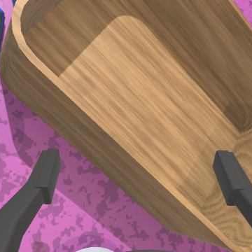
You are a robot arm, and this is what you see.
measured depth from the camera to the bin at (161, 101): 33 centimeters.
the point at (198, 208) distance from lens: 34 centimeters.
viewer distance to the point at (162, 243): 31 centimeters.
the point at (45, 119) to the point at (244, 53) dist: 22 centimeters.
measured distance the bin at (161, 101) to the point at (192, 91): 5 centimeters.
